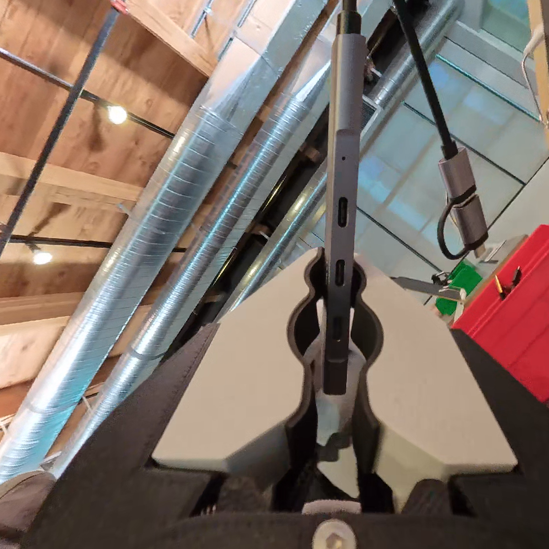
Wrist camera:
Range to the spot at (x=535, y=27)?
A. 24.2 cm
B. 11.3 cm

A

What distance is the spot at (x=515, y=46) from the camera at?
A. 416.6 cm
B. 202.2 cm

A

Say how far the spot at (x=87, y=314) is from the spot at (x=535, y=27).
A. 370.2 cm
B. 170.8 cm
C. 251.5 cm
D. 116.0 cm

A

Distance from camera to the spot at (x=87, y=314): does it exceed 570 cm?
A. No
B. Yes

A

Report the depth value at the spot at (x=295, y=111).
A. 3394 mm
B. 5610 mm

A

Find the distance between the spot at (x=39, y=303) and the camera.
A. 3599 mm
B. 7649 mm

A

